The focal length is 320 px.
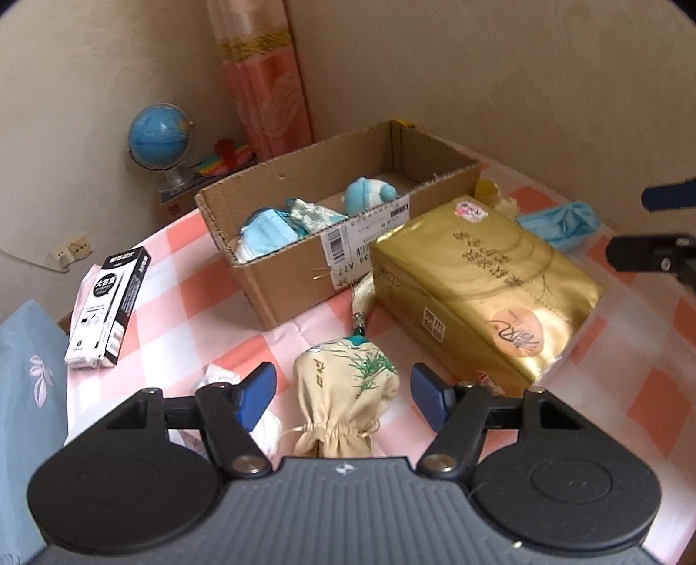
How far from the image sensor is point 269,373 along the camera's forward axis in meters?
0.128

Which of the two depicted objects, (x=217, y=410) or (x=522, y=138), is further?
(x=522, y=138)

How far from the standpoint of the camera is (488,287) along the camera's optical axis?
0.166 m

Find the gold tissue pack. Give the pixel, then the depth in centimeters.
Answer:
(487,287), 16.5 centimeters

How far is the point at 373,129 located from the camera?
326mm

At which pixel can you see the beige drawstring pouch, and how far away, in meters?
(348, 387), 0.184 meters

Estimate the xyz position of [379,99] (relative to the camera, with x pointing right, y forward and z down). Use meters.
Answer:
(0.064, 0.522, -0.358)

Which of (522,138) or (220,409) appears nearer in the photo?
(220,409)

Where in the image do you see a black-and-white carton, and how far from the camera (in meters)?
(109, 313), 0.261 meters

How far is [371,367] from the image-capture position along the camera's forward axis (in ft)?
0.621

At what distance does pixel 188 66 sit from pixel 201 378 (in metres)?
1.091

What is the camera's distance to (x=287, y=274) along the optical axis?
21.3cm

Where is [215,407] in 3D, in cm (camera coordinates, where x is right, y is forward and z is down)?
(-3.6, 8.2, 3.2)

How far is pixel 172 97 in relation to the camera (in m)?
0.839

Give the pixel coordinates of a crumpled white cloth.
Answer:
[266, 428]

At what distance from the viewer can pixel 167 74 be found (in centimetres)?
77.8

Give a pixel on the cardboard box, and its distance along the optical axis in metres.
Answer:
(305, 278), 0.225 metres

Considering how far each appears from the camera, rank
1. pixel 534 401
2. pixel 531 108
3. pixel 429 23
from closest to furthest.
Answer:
pixel 534 401 → pixel 531 108 → pixel 429 23

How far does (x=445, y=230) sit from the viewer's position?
202 mm

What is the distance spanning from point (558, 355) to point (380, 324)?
12.9 cm

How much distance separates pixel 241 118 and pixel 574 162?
33.25 inches

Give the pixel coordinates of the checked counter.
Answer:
(644, 404)

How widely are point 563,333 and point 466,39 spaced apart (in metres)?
0.385
